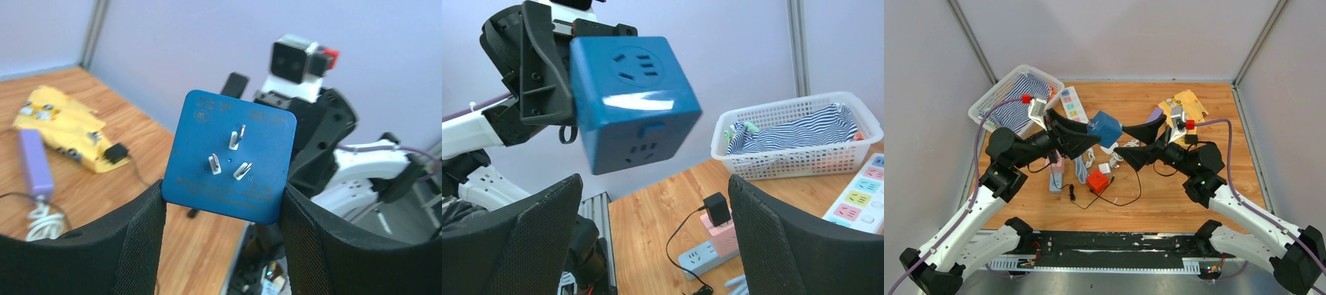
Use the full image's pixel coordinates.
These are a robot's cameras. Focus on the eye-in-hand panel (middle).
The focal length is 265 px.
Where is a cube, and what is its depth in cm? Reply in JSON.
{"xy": [634, 98], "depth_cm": 13.4}
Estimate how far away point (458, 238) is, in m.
0.062
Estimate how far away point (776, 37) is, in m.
0.792
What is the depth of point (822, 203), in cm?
54.4
